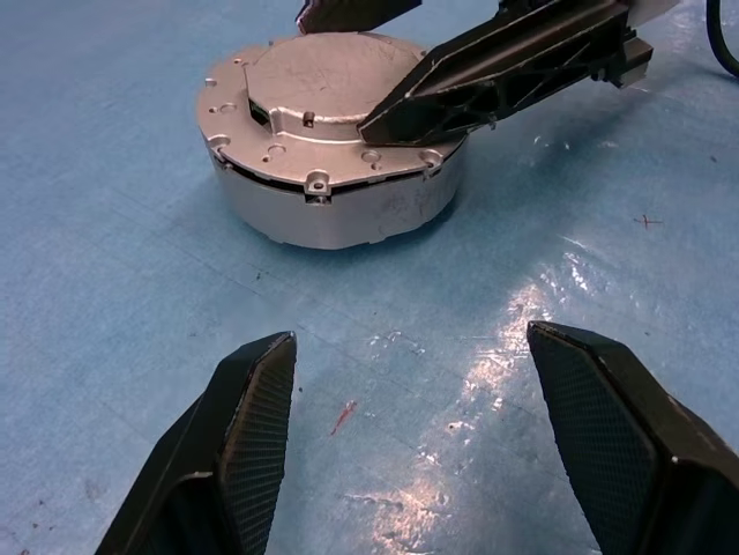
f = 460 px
Of the two, the surface at <527, 209> and the motor housing at <334, 215>, which is closest to the camera? -> The motor housing at <334, 215>.
Of the two, the surface at <681, 372> and the surface at <550, 229>, which is closest to the camera? -> The surface at <681, 372>.
Of the two, the surface at <113, 267> and the surface at <35, 446>, which is closest to the camera? -> The surface at <35, 446>.
